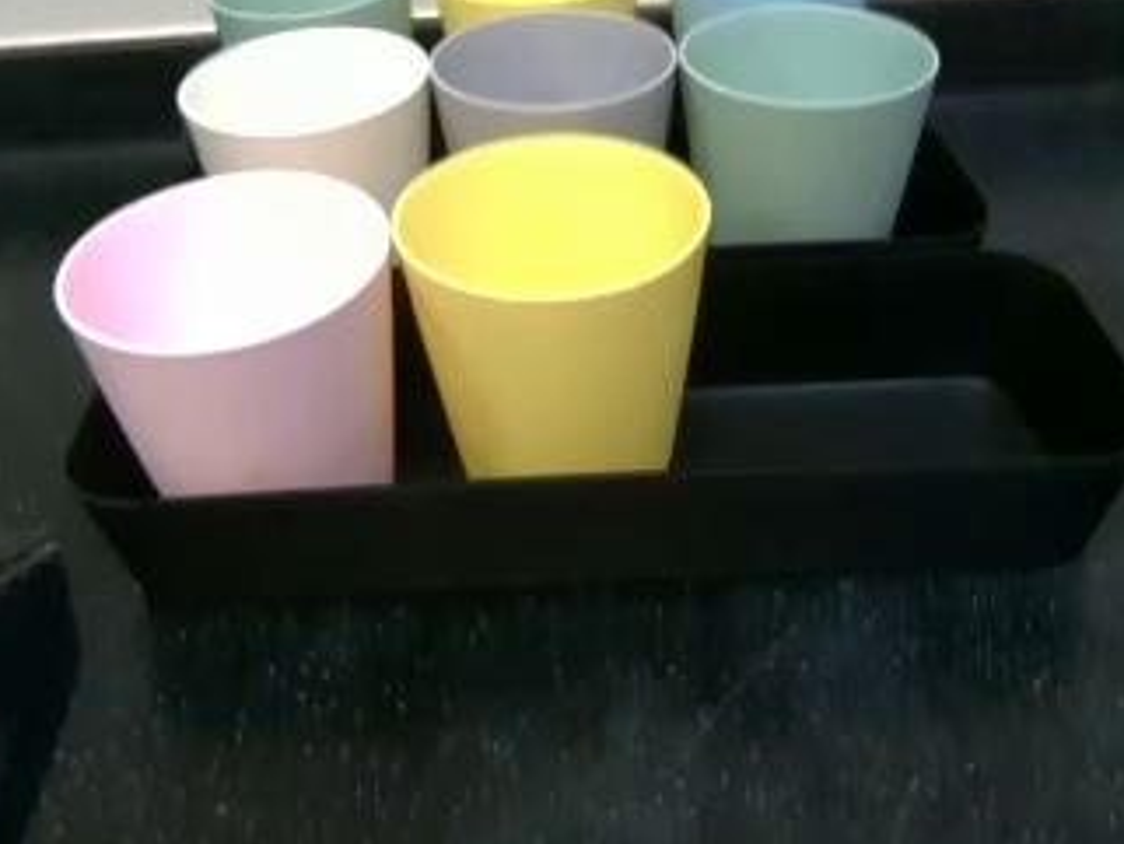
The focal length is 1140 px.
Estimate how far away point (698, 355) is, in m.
0.344
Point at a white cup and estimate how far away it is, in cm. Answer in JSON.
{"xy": [253, 103], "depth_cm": 36.7}
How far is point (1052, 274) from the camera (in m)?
0.319
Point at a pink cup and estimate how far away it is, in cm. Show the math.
Pixel: (222, 285)
Opposite edges: (217, 177), (228, 492)
Span in the image = √((228 − 217)² + (492 − 177)²) = 315 px
Physical span ≈ 7.9 cm
Depth = focal length × physical span / span in the image = 1140 × 7.9 / 315 = 28.6 cm
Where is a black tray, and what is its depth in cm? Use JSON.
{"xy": [915, 425], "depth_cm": 33.3}
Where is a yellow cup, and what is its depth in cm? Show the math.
Pixel: (551, 225)
Opposite edges: (547, 134), (564, 470)
Span in the image = √((564 − 547)² + (470 − 134)²) = 336 px
Physical span ≈ 8.7 cm
Depth = focal length × physical span / span in the image = 1140 × 8.7 / 336 = 29.5 cm
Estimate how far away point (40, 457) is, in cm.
34.7
